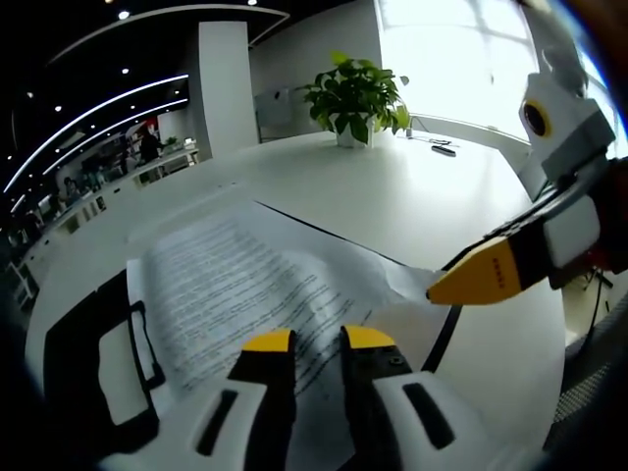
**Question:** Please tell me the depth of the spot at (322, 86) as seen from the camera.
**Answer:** Roughly 57.0cm.

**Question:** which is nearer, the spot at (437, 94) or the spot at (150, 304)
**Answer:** The spot at (150, 304).

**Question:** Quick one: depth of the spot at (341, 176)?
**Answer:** Roughly 40.5cm.

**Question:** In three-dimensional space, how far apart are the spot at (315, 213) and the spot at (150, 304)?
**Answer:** Roughly 22.5cm.

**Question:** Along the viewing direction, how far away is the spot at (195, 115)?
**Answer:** Roughly 213.8cm.

